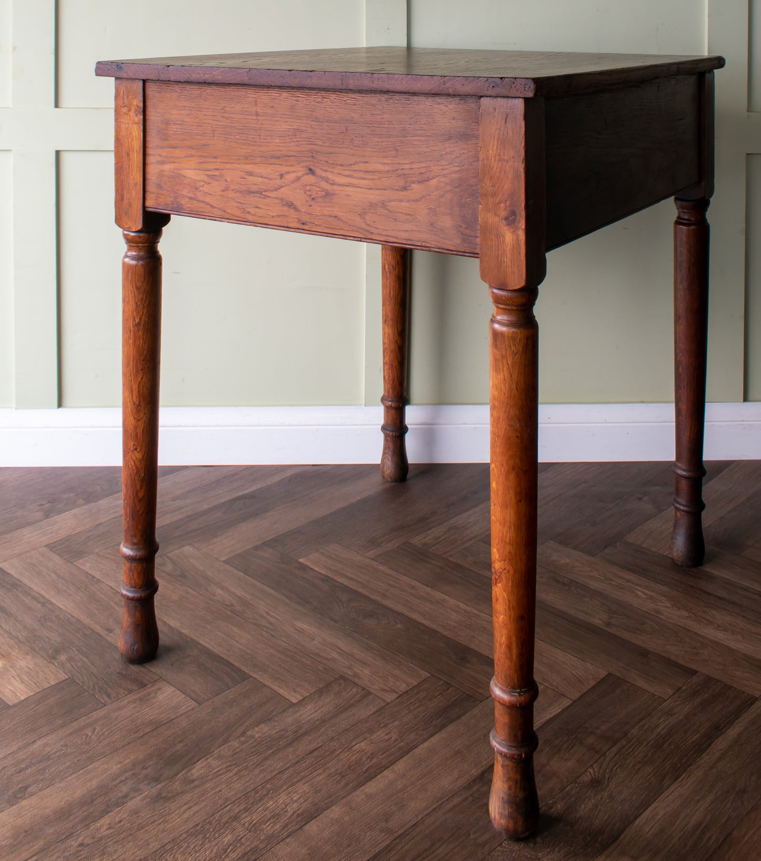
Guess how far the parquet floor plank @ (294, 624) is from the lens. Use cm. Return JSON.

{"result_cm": 205}

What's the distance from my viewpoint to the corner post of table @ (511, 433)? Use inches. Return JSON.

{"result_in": 62}

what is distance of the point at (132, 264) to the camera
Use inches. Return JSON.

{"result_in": 72}

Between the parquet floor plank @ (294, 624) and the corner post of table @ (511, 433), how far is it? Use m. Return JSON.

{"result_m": 0.60}

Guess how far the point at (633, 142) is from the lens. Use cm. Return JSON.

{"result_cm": 174}

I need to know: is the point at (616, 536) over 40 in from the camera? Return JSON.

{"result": true}

